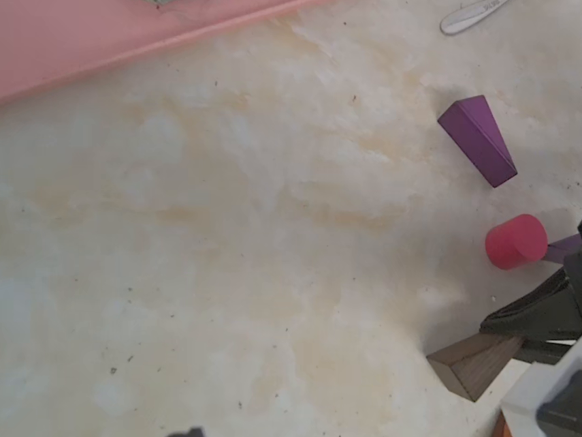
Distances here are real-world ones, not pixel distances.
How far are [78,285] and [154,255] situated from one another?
3.3 cm

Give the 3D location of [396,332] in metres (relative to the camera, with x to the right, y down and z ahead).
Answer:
(0.065, 0.064, 0.271)

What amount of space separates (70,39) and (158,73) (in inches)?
1.72

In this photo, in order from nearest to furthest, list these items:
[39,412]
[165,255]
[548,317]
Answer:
[548,317], [39,412], [165,255]

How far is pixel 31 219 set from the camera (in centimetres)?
25.1

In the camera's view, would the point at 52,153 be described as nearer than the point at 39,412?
No

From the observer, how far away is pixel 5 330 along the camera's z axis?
23.8cm

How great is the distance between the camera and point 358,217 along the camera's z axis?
0.284 m

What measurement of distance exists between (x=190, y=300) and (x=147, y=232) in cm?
4.0

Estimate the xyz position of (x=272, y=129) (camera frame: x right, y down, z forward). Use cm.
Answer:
(-0.8, -5.1, 28.7)

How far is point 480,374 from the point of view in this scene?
0.242m

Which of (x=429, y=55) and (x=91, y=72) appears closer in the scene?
(x=91, y=72)

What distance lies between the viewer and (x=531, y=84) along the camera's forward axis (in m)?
0.346

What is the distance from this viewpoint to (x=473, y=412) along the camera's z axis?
26.7 cm

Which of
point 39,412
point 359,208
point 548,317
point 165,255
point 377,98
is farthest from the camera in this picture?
point 377,98

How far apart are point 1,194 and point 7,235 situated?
1.9cm

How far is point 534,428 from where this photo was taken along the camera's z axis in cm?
14.5

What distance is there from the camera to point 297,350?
25.8 centimetres

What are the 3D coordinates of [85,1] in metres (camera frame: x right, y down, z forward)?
(-0.109, -0.113, 0.280)

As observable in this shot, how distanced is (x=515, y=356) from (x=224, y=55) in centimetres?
24.0

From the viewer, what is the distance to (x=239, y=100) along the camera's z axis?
28.7cm

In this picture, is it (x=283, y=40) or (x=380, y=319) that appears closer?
(x=380, y=319)

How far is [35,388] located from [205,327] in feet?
0.232
